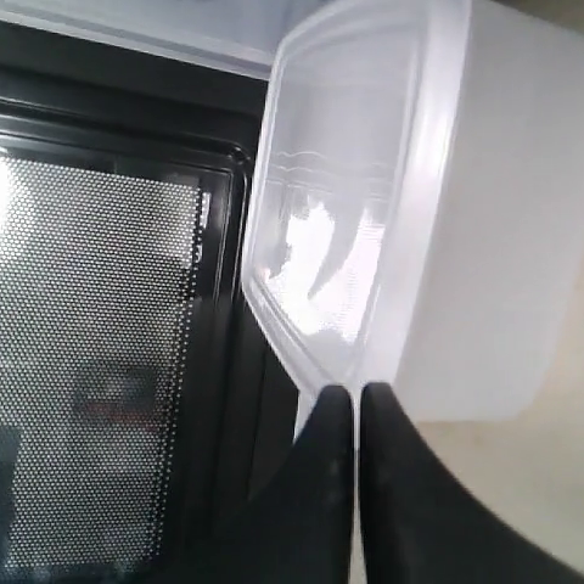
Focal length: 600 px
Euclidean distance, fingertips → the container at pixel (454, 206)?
62 millimeters

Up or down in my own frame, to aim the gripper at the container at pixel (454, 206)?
up

